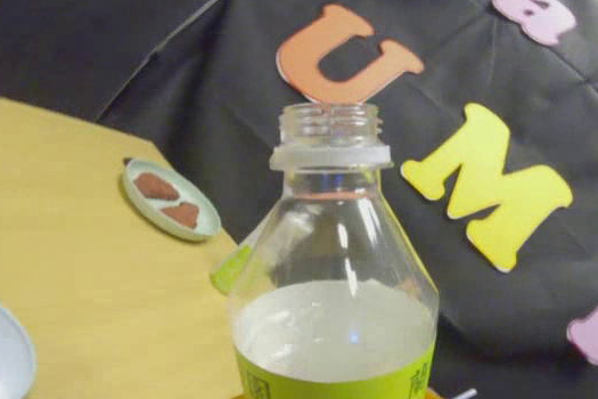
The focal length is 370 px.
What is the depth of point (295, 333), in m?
0.088
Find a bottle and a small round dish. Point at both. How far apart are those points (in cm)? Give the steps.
Bottle: at (333, 293), depth ≈ 8.9 cm
Small round dish: at (150, 205), depth ≈ 49.0 cm
Gap in the image plane ≈ 29.4 cm
Depth gap = 49.0 - 8.9 = 40.1 cm
Distance = √(gap in the image plane² + depth gap²) = √(29.4² + 40.1²) = 49.7 cm
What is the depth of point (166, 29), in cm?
74.6
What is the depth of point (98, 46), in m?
0.646
